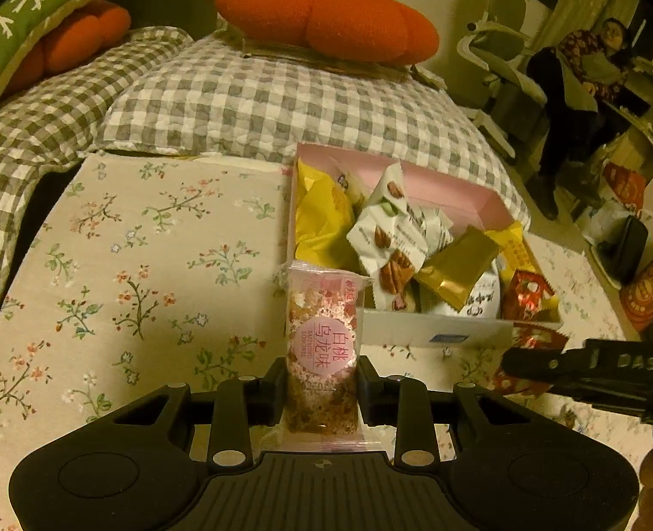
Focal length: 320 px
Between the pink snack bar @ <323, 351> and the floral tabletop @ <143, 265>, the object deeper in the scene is the floral tabletop.
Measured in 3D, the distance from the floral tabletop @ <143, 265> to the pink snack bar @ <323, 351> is 6.8 in.
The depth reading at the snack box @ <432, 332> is 8.7 in.
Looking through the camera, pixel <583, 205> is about 51.7 in away.
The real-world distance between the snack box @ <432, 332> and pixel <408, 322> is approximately 1.1 in.
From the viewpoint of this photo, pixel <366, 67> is 16.8 in away.
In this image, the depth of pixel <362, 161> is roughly 13.1 in.
